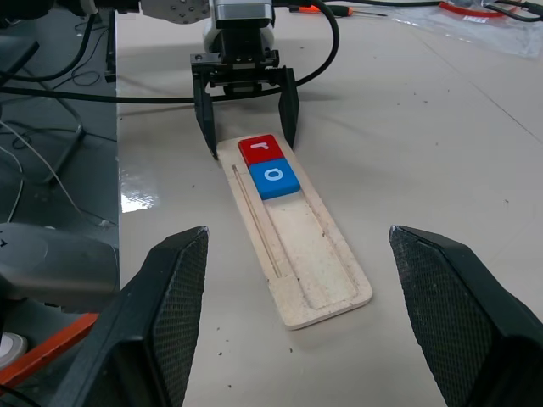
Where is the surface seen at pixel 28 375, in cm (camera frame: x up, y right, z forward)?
(-39.5, -55.1, 76.4)

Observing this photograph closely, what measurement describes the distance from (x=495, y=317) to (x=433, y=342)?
0.021m

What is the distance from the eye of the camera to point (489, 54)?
0.416 meters

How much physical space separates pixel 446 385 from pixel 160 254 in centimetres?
7.0

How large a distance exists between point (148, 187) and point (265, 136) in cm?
10.7

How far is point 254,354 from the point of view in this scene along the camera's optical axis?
0.608 ft

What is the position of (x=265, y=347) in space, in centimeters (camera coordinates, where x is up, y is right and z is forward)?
(-8.1, -0.1, 18.8)

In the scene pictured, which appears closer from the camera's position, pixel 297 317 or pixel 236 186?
pixel 297 317

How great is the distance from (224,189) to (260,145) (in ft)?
0.169

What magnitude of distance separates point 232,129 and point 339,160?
0.338 feet

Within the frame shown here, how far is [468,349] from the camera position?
6.5 centimetres

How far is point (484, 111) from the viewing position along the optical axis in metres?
0.336

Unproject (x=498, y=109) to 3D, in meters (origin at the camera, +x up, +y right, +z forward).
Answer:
(0.097, 0.238, 0.339)

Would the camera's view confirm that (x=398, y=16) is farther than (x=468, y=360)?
Yes

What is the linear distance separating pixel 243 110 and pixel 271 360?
231 mm

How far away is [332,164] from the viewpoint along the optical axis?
28.0 cm

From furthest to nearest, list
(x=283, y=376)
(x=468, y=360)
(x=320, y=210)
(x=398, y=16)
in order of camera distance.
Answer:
(x=398, y=16) > (x=320, y=210) > (x=283, y=376) > (x=468, y=360)

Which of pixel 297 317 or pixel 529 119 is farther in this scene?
pixel 529 119

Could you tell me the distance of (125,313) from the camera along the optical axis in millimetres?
62

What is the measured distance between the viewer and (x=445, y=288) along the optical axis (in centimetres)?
7.2

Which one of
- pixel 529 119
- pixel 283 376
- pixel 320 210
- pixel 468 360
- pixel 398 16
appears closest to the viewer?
pixel 468 360

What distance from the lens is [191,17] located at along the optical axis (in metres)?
0.323

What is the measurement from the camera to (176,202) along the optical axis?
255mm
